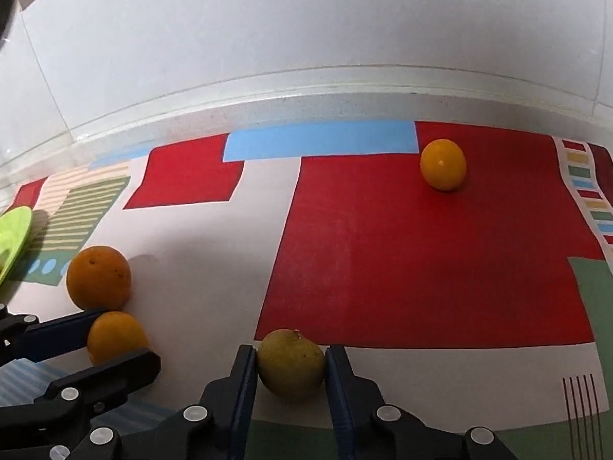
If the image is read out row by row starting from the top, is the dull yellow-green fruit near (x=292, y=365) reached before the small orange near (x=443, y=166)?
No
Does `assert z(the small orange near (x=443, y=166)) >= z(the dull yellow-green fruit near (x=292, y=365))` pass, with z the distance along the camera's optical axis?
Yes
Seen by the camera, which item is not farther left, the dull yellow-green fruit near (x=292, y=365) or the small orange near (x=443, y=166)?
The small orange
If a radar at the camera scanned the scene, which of the dull yellow-green fruit near (x=292, y=365) or the small orange near (x=443, y=166) would give the longer echo delay?
The small orange
If this photo were flipped left-to-right, would the dull yellow-green fruit near (x=292, y=365) be to the right or left of the small orange near (x=443, y=166)?
Right
